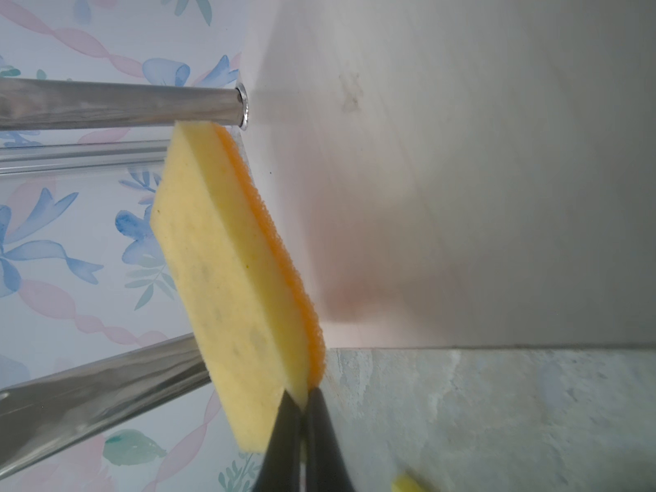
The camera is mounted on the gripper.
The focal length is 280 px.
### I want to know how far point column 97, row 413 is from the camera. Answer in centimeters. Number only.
12.4

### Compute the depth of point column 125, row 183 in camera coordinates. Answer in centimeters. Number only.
48.4

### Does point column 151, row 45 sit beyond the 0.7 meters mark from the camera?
No

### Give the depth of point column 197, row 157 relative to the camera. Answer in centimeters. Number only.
9.1

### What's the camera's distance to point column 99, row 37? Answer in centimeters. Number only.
29.9

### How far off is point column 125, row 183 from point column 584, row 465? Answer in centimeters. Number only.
63.7

